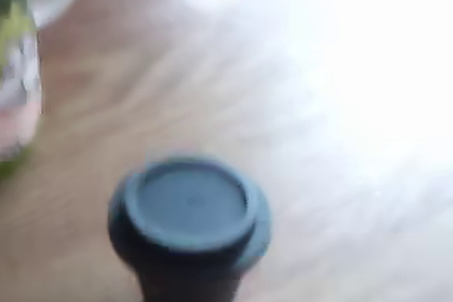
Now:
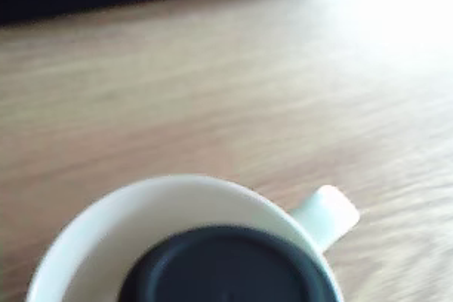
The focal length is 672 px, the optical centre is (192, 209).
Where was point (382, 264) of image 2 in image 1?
[181, 41]
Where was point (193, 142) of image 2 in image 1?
out of view
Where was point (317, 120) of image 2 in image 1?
out of view
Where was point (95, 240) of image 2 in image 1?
out of view
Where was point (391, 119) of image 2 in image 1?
out of view
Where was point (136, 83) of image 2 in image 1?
out of view
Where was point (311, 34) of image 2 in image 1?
out of view
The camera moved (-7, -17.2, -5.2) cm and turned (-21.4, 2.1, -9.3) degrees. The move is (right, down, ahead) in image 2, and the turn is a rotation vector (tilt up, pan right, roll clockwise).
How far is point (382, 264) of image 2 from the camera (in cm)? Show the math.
Match in image 1: (181, 41)
Lens distortion: small
With the camera's turn undone = (181, 41) rotated by (21.4, -2.1, 9.3) degrees = (207, -270)
Parallax in y = -270 - 264 = -534 px
Pixels from centre = -270 - 209 = -479 px
Depth = (focal length × move down - pixels from centre × move ahead) / parallax = (672 × (-17.2) - (-479) × (-5.2)) / (-534) = (-11558.4 - 2490.8) / (-534) = -14049.2 / (-534) = 26.3 cm
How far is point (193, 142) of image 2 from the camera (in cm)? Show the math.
Match in image 1: out of view, so can't triangulate
Estimated depth ≈ 27.0 cm
